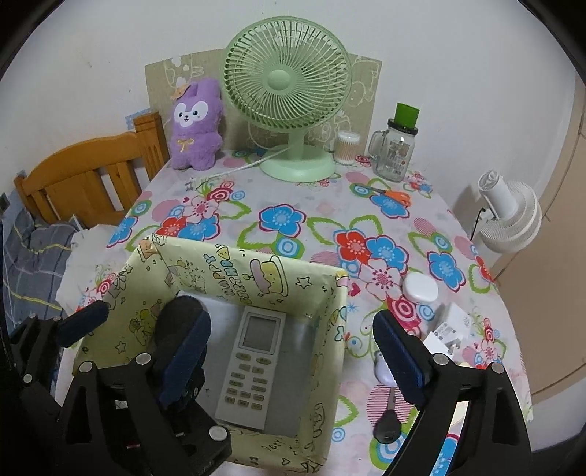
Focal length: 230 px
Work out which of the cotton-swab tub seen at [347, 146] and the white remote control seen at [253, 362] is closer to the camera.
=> The white remote control
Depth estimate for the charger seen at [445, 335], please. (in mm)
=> 207mm
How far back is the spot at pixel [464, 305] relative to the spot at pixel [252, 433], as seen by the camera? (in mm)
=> 126mm
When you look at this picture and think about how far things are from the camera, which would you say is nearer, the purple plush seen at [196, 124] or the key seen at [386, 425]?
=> The key
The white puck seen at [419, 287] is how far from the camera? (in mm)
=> 264mm
